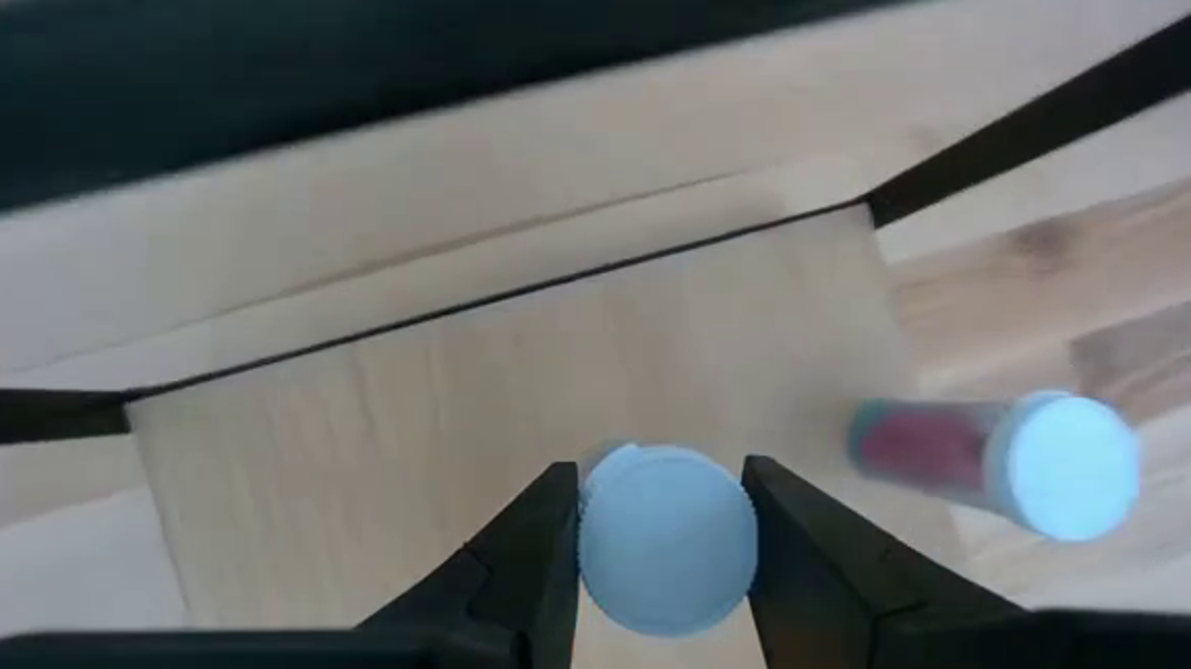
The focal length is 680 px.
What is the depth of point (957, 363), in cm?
24.5
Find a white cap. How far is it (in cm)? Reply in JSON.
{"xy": [665, 545], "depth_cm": 9.4}
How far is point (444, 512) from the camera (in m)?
0.174
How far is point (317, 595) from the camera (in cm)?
16.9
